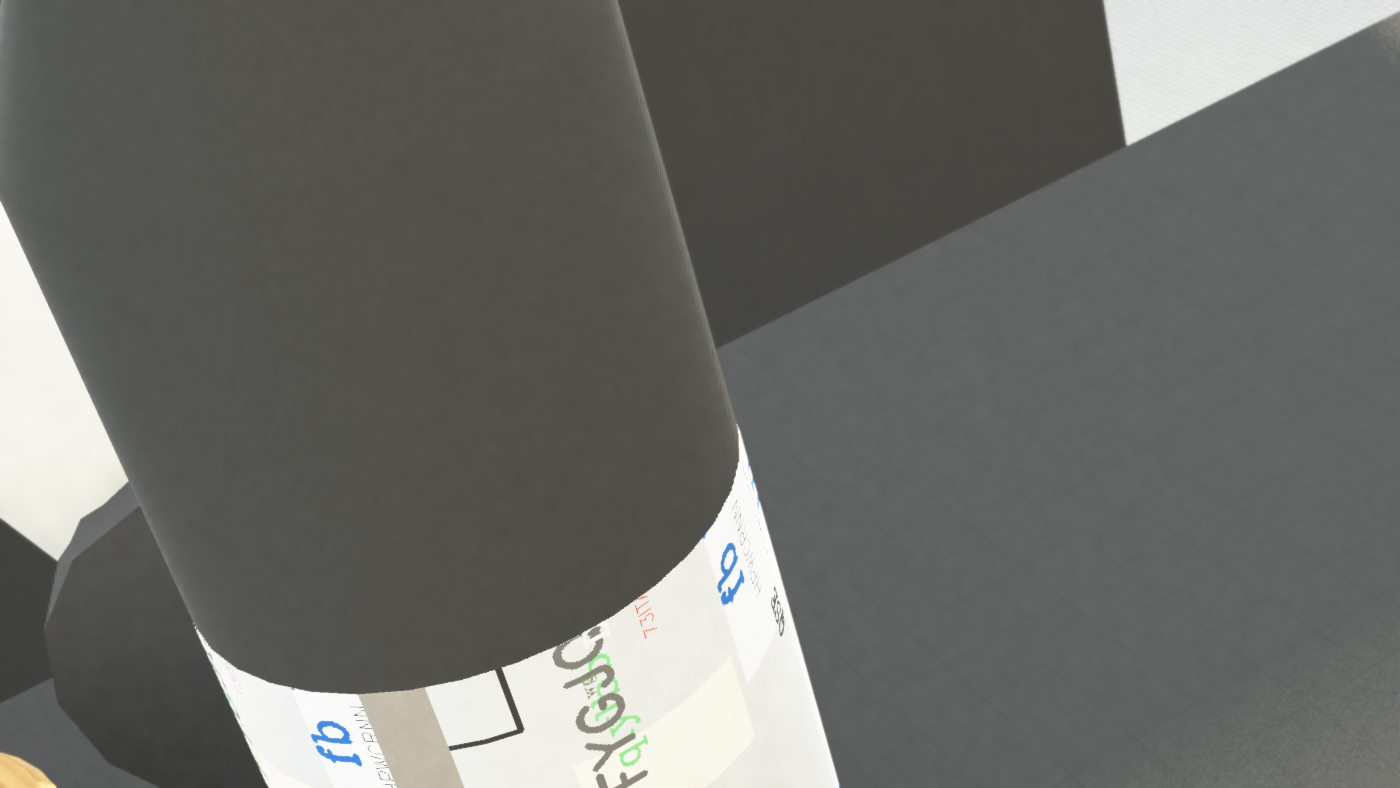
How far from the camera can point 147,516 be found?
32.9 centimetres

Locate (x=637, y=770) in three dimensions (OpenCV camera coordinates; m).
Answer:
(-0.009, 0.054, 0.333)

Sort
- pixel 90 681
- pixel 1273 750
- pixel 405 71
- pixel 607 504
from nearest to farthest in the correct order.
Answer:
pixel 405 71 < pixel 607 504 < pixel 90 681 < pixel 1273 750

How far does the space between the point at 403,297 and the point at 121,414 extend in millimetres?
48

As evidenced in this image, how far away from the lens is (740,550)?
13.46 inches

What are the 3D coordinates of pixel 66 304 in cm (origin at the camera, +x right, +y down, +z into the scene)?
(-8.3, -1.2, 30.1)

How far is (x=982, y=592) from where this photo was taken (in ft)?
1.819

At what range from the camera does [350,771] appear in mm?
330

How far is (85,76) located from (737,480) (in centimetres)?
11.4

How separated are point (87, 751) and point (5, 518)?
184mm

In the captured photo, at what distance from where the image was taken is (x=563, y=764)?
0.327 metres

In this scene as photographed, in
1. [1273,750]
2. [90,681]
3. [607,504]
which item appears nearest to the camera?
[607,504]

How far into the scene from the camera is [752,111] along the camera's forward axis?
106.3 centimetres

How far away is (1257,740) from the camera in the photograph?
0.491 meters

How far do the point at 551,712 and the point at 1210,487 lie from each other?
28.6cm

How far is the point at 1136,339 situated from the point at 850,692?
152 millimetres

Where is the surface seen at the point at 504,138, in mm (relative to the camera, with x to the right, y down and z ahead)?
(-24, -32, 286)

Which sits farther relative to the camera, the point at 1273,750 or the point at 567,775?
the point at 1273,750

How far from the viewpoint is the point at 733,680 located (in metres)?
0.342

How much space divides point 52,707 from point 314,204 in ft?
1.209

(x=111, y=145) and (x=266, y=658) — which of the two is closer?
(x=111, y=145)

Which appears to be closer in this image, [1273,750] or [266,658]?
[266,658]

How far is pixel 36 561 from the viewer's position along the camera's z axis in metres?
0.984
